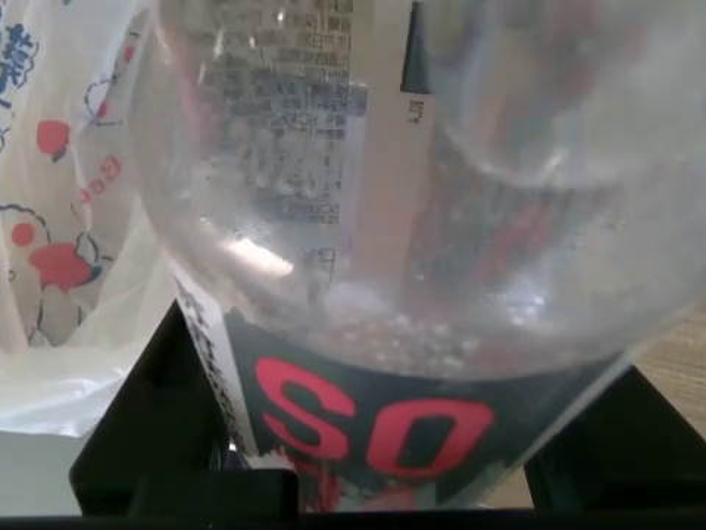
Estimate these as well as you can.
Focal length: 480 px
- I want to know how far the bag at (x=9, y=221) is from point (x=46, y=398). Measure in cm. Roughly is fine.
= 16
- Range to point (x=93, y=334)? Measure in cm. Roughly is fine.
= 32
- Find the distance between the bag at (x=9, y=221) and the camera. Measure in cm. Roughly is fine.
= 34
- How far from the camera would you say point (x=5, y=340) is? Measure in cm. Roughly is fine.
= 32
- Depth estimate for point (x=40, y=396), please. Measure in cm. Roughly is fine.
= 25
